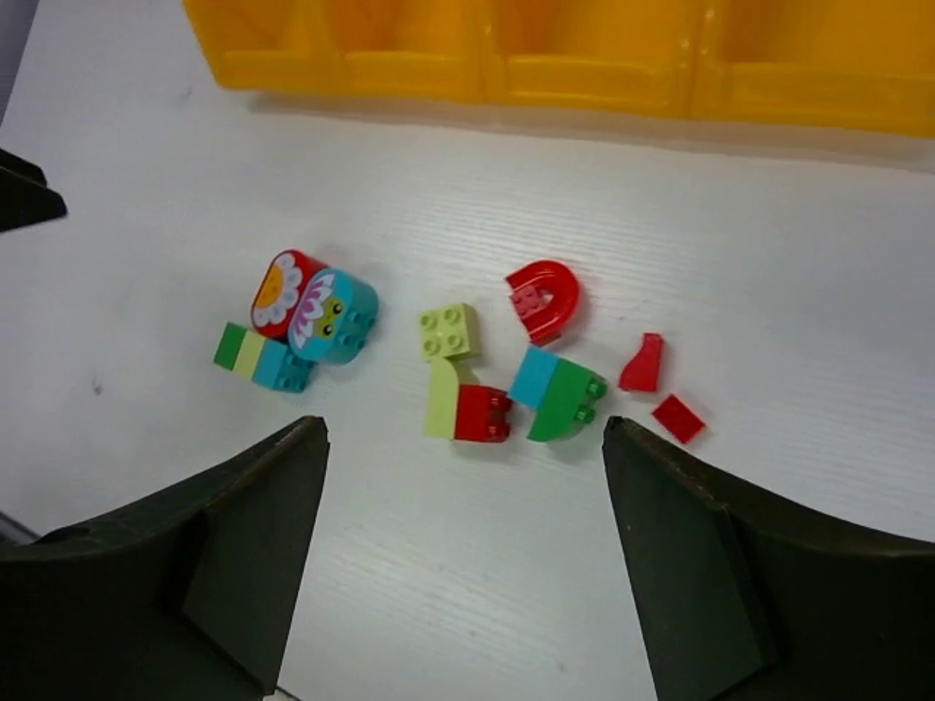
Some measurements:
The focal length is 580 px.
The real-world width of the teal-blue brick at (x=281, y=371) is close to 3.5 cm.
